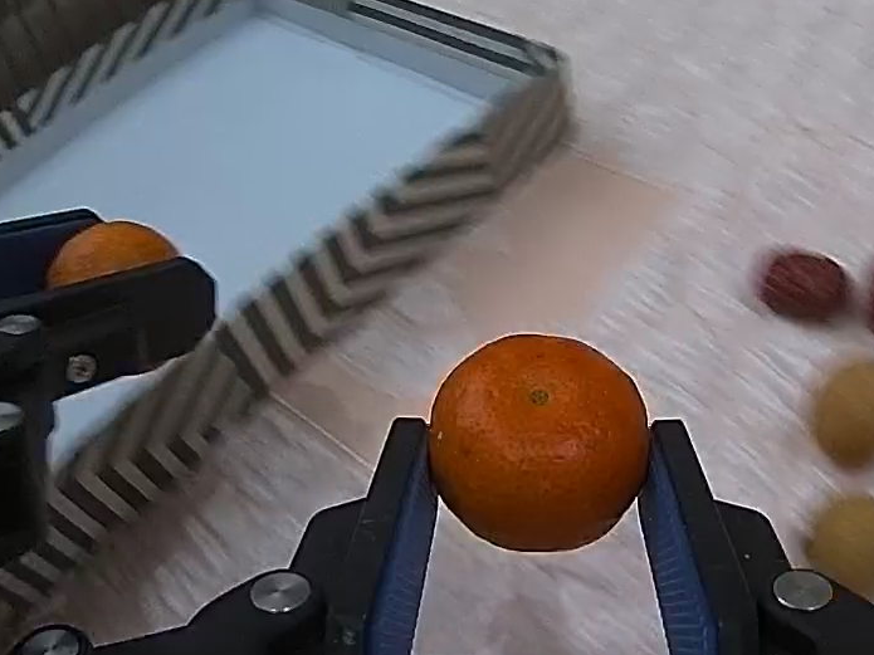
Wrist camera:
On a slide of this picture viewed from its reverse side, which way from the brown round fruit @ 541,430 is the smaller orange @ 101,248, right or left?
right
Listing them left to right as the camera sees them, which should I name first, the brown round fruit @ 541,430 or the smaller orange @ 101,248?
the smaller orange
